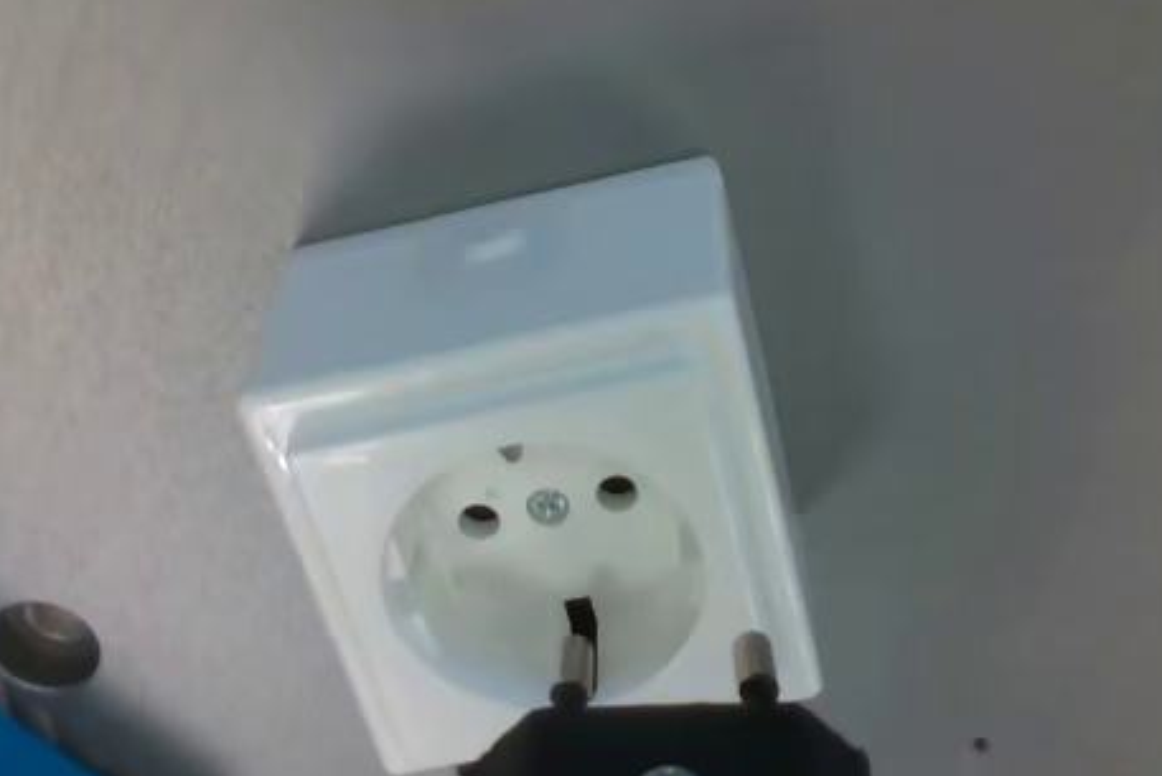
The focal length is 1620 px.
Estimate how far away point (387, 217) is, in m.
0.23
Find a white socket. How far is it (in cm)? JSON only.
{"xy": [507, 405], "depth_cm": 18.9}
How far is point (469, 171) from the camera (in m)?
0.22
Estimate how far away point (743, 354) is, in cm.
18.9
